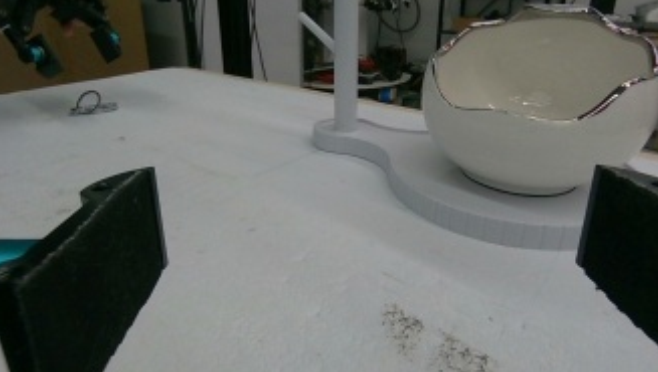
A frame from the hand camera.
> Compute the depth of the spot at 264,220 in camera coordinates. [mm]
Roughly 268 mm.
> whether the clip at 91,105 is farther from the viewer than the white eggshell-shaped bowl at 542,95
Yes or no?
Yes.
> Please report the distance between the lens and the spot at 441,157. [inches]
Roughly 12.6 in.
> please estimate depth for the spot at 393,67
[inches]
Roughly 133.2 in.
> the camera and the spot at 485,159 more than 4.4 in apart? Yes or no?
Yes.
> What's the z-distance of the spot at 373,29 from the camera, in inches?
Roughly 136.5 in.
